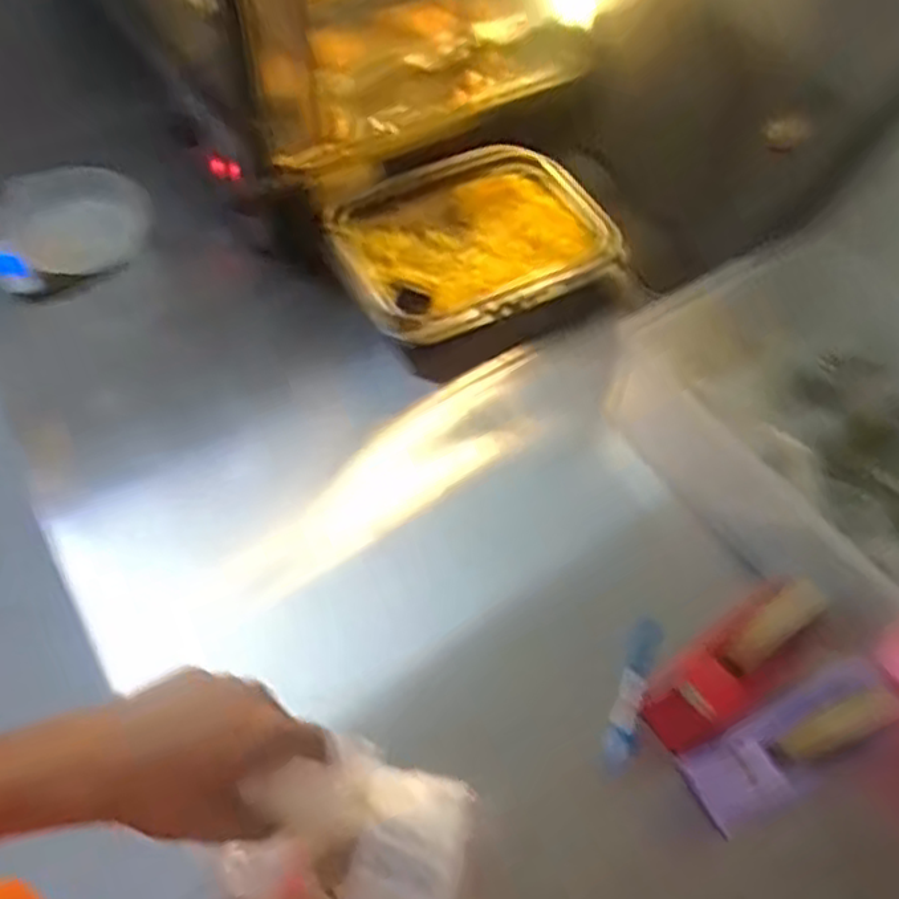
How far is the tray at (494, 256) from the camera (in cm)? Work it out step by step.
Endpoints: (348, 287), (590, 195)
Actual size ≈ 30.4 cm
Size in pixels = sqrt((590 - 348)^2 + (287 - 195)^2) = 259 px
Focal length ≈ 830 px
Depth = focal length * actual size / size in pixels = 830 * 30.4 / 259 = 97.4 cm
